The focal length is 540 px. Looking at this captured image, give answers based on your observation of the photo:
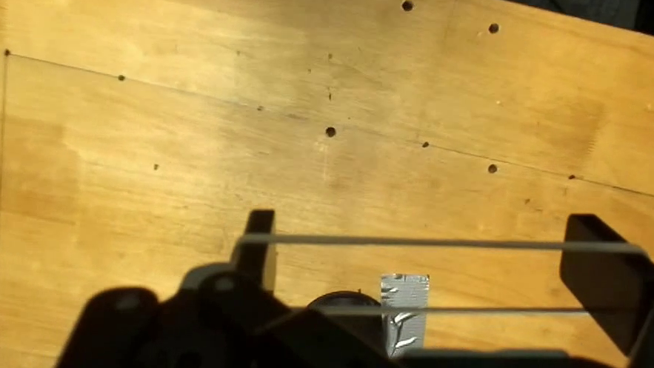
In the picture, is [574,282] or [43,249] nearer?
[574,282]

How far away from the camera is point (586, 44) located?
0.495 m

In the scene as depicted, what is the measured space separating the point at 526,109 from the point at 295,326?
0.470m

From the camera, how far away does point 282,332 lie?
9.3 centimetres

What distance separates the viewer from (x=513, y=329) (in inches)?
22.60

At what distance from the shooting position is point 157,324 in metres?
0.107

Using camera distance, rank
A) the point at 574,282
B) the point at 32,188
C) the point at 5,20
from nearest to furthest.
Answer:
the point at 574,282 < the point at 5,20 < the point at 32,188

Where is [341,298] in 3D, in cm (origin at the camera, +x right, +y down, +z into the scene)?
(1.5, 11.6, 55.6)

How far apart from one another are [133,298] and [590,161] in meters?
0.515

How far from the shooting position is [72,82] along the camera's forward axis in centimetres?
49.4

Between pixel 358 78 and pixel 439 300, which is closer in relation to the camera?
pixel 358 78

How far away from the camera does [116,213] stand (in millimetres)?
533

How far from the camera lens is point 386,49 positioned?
1.613 ft

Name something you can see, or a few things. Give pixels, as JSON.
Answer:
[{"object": "pale rubber band", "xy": [417, 243]}]

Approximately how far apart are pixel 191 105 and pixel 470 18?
0.268 m

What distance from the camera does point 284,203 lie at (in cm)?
53.3

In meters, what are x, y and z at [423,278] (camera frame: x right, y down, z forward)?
(0.097, 0.095, 0.553)

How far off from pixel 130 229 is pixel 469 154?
1.111 ft
